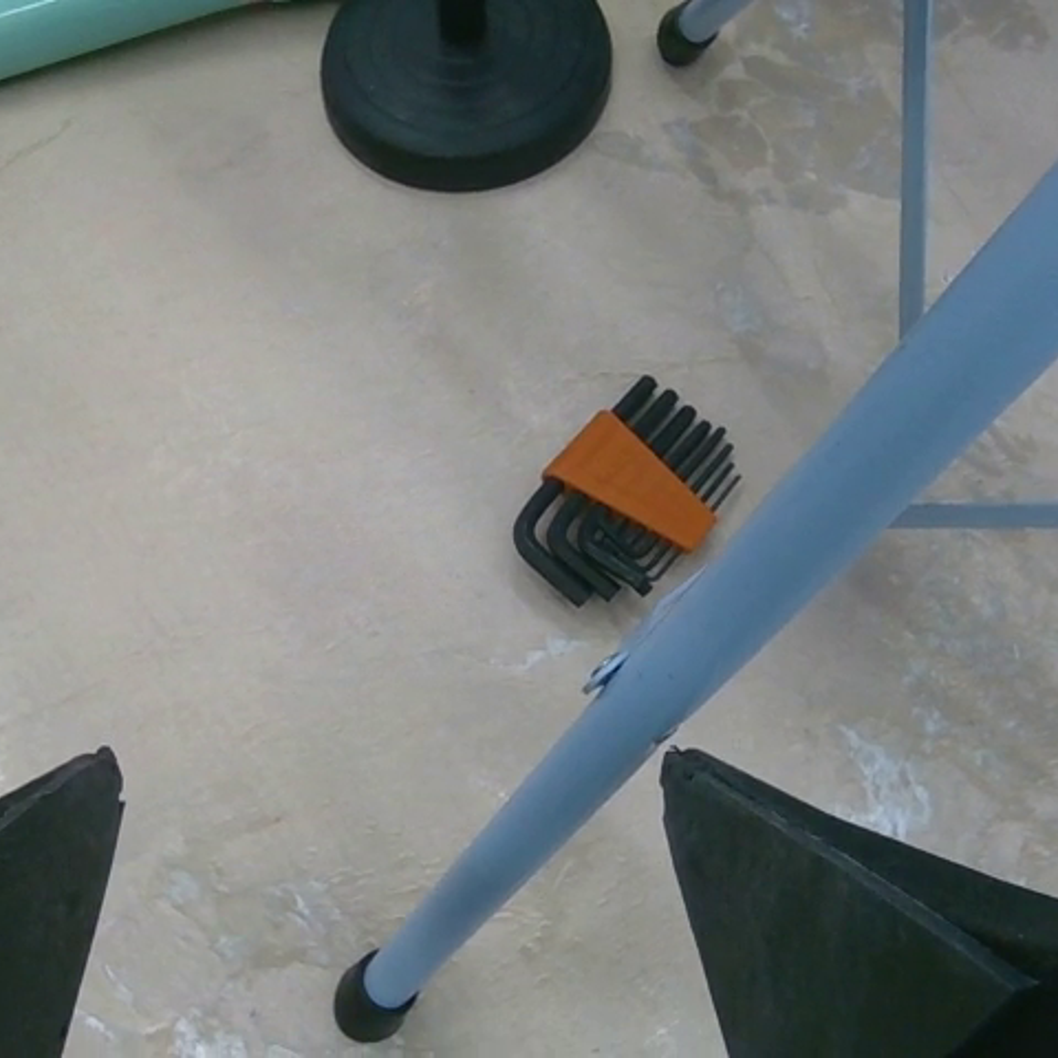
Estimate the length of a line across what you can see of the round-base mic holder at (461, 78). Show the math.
True span ≈ 10.3 cm
Edges: (325, 95), (607, 95)
Span in pixels = 607 - 325 = 282 px
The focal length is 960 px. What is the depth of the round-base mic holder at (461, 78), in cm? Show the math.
Depth = focal length * true span / span in pixels = 960 * 10.3 / 282 = 35.1 cm
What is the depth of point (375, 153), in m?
0.348
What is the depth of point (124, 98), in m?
0.380
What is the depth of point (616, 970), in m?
0.260
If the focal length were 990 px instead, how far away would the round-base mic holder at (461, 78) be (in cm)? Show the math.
Depth = focal length * true span / span in pixels = 990 * 10.3 / 282 = 36.2 cm
